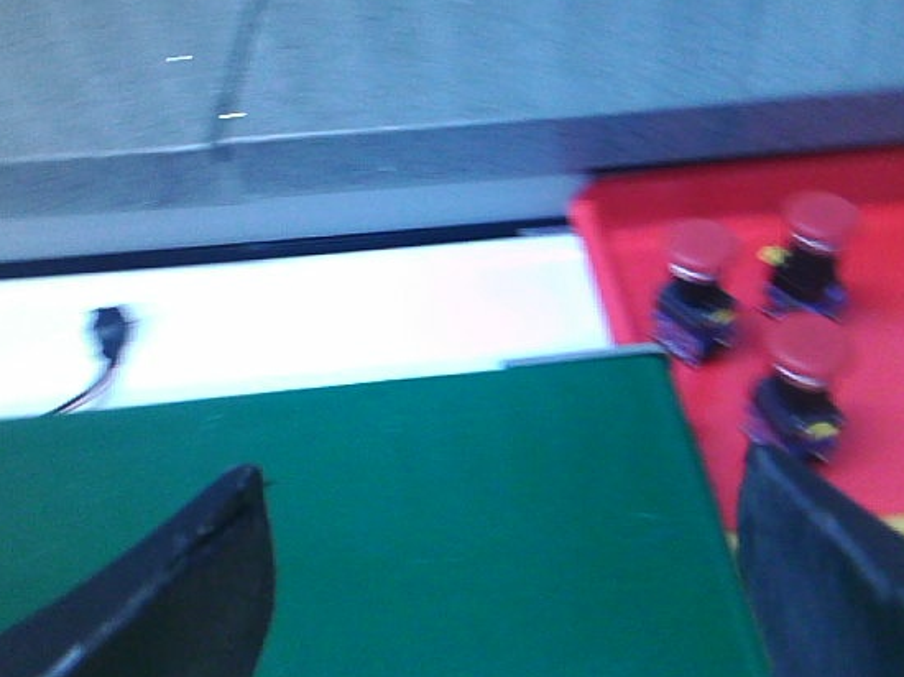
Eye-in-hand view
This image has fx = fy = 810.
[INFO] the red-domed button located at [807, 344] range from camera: 14.1 inches.
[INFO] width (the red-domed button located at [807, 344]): 1.3 inches.
